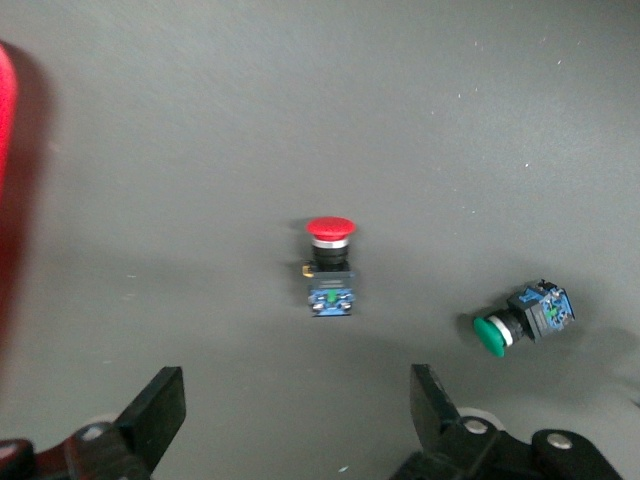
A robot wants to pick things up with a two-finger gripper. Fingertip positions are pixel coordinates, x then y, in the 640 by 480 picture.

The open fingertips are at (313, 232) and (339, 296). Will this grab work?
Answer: No

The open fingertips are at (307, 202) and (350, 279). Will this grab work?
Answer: No

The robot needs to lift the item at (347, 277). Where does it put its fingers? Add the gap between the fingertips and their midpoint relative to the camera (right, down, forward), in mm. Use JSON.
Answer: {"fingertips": [[290, 265], [362, 264]], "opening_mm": 61, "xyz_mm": [3, 17, 327]}

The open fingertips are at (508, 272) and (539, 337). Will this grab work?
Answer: Yes

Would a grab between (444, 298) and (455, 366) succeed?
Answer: No

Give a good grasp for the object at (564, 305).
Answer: [[504, 275], [521, 342]]

